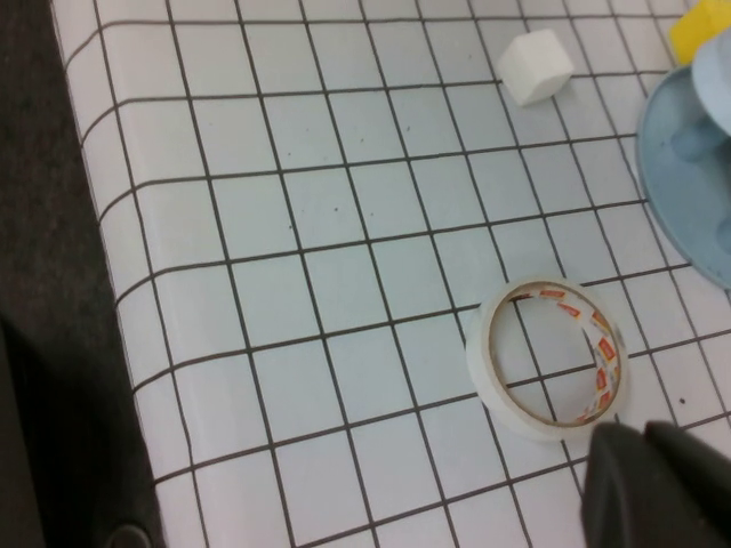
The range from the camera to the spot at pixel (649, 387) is 15.1 in.
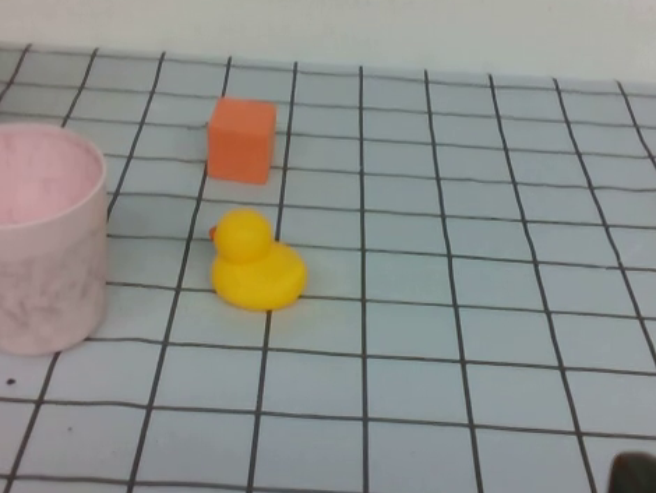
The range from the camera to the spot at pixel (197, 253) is 16.7 in.
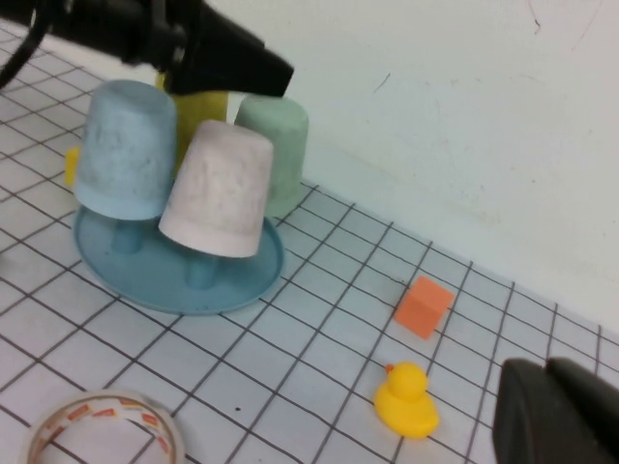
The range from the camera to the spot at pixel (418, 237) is 23.5 in.
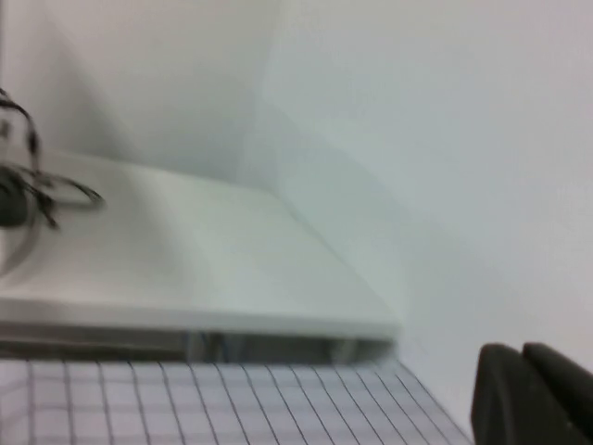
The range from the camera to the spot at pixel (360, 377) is 30.9 in.
